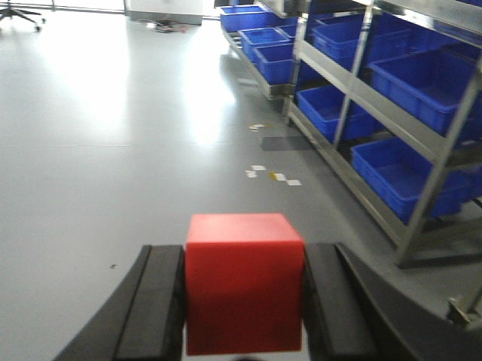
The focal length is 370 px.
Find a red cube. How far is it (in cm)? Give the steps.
Location: (245, 259)
Edge pixels: (186, 284), (300, 284)
Apparent span = 300 - 186 = 114 px
Real span: about 3.2 cm
Distance = focal length * real span / apparent span = 370 * 3.2 / 114 = 10.4 cm
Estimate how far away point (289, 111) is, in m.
2.466
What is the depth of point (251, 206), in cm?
175.9
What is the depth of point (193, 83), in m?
3.011
